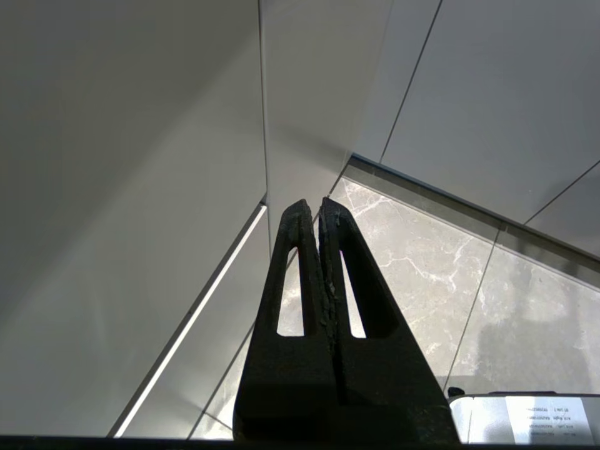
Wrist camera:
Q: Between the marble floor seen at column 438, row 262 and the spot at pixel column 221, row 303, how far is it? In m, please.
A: 0.601m
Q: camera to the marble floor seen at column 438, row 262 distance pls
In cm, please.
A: 93.2cm
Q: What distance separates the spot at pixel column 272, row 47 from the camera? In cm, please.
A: 28.9cm
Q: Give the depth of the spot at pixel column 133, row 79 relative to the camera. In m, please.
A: 0.174m
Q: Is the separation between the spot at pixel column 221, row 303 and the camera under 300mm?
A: nope
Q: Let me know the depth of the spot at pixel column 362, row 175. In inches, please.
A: 40.6in
